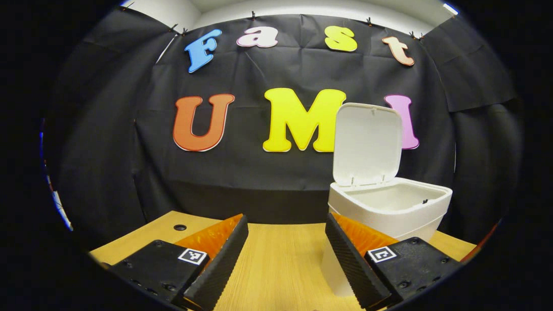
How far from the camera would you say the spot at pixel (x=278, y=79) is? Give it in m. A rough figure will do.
0.61m.
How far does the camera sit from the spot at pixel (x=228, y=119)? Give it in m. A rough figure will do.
0.61m.
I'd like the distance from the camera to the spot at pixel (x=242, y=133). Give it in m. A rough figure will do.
0.60m.
